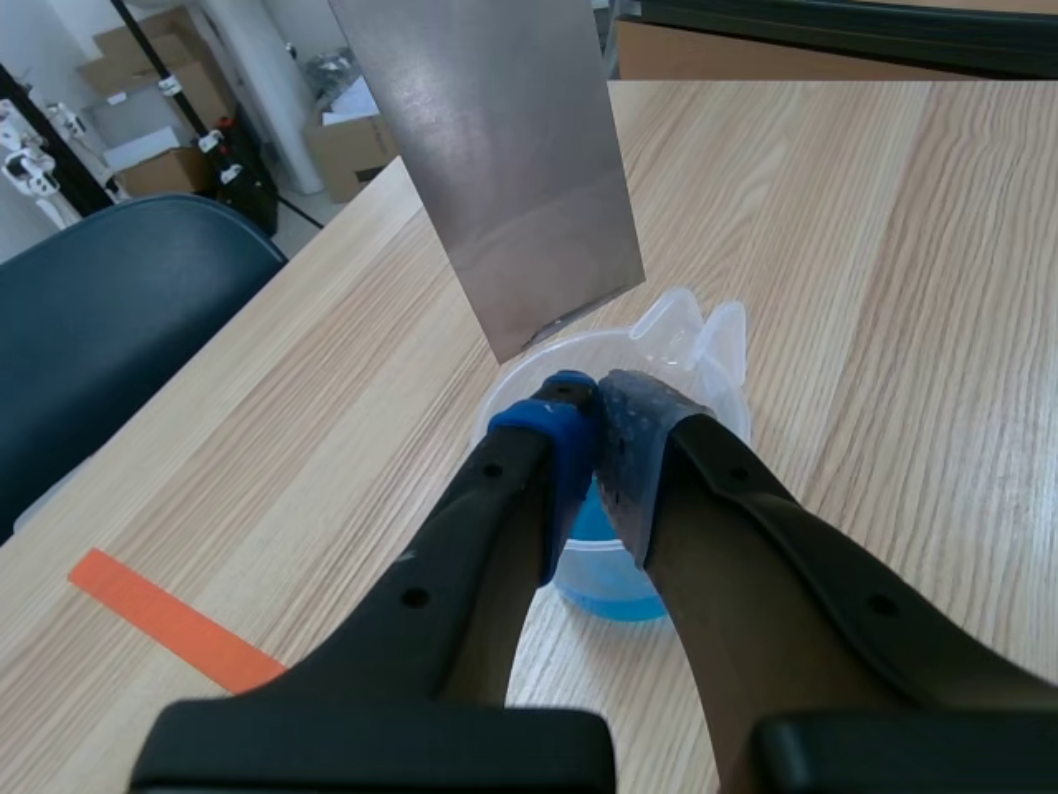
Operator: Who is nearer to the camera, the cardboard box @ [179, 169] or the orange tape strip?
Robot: the orange tape strip
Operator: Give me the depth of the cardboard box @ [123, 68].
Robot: 2032 mm
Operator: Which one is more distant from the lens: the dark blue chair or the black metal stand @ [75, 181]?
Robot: the black metal stand
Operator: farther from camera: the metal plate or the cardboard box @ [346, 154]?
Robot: the cardboard box
